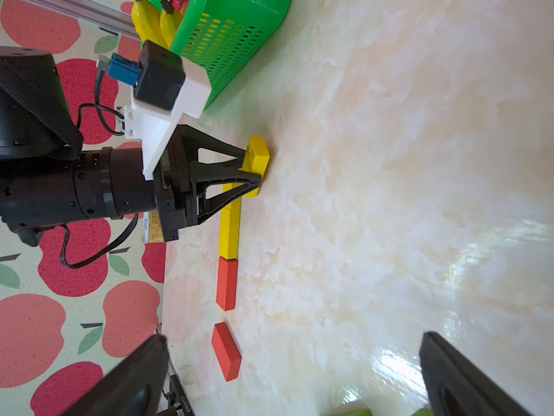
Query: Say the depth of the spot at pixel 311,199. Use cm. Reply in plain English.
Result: In this image, the depth of the spot at pixel 311,199 is roughly 23.1 centimetres.
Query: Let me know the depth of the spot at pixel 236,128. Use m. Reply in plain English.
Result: The spot at pixel 236,128 appears at a camera distance of 0.368 metres.
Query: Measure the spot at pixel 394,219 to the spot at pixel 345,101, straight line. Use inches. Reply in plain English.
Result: Between the spot at pixel 394,219 and the spot at pixel 345,101, the distance is 3.7 inches.
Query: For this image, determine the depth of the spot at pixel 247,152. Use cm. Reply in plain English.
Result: Seen from the camera, the spot at pixel 247,152 lies at a depth of 28.0 centimetres.
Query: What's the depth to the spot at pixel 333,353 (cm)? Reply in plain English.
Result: The spot at pixel 333,353 lies at roughly 20.4 centimetres from the camera.
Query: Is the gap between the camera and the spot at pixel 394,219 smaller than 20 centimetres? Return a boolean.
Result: true
